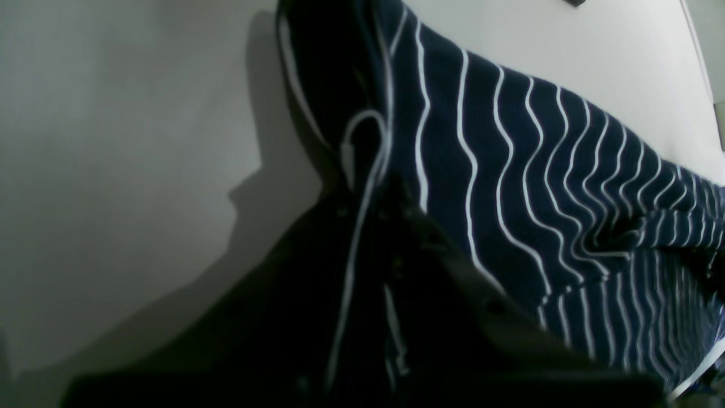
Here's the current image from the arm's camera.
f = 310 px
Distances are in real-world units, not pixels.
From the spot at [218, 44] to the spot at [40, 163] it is 5.5 centimetres.
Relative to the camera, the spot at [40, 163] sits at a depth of 7.1 centimetres.
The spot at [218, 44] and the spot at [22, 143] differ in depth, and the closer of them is the spot at [22, 143].
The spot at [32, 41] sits 7.2 centimetres from the camera.
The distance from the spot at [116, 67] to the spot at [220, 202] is 4.3 centimetres.
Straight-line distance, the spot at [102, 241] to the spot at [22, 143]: 2.8 centimetres.
